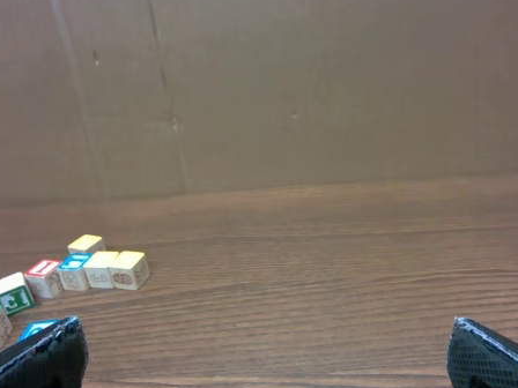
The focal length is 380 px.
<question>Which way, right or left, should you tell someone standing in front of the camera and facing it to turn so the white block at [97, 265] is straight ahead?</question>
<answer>Right</answer>
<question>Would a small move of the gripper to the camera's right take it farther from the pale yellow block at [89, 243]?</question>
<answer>Yes</answer>
